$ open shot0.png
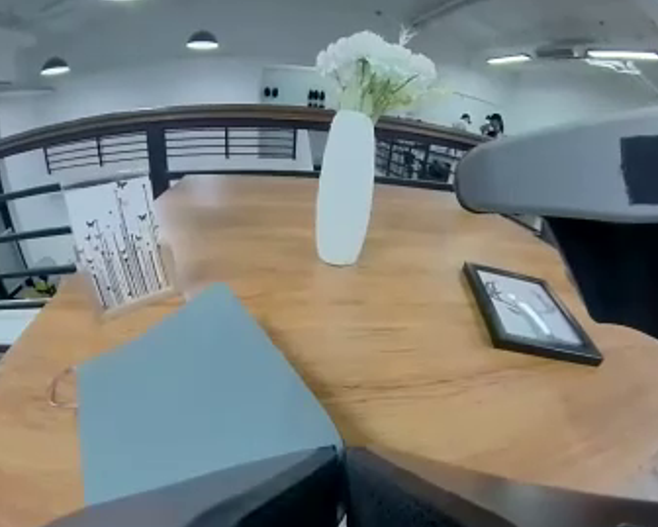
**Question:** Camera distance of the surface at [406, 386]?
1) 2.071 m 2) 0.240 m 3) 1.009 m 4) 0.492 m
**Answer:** 2

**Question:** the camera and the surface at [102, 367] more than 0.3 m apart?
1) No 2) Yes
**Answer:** 1

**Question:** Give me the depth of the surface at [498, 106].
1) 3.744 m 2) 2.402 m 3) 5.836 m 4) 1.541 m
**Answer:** 3

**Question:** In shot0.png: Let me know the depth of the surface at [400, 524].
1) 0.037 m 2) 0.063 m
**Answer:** 2

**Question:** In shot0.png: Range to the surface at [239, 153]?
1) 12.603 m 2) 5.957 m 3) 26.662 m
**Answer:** 2

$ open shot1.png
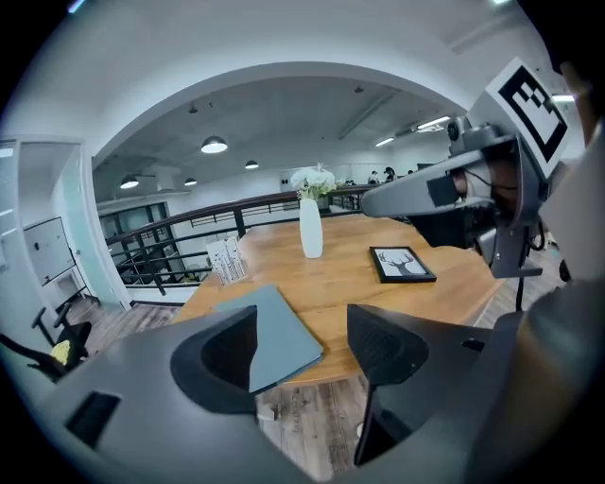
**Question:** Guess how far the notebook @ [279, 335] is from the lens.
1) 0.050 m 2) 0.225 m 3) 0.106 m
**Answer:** 2

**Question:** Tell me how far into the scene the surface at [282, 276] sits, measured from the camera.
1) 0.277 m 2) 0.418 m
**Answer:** 2

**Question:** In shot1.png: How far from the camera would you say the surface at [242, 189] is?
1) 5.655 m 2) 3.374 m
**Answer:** 1

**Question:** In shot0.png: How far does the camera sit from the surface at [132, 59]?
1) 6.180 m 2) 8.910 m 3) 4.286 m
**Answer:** 3

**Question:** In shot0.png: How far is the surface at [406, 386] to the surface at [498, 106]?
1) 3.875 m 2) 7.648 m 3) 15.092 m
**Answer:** 2

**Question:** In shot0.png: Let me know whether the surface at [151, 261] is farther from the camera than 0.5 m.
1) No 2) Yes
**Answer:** 1

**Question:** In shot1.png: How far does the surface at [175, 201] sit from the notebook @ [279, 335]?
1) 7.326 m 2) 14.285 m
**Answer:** 1

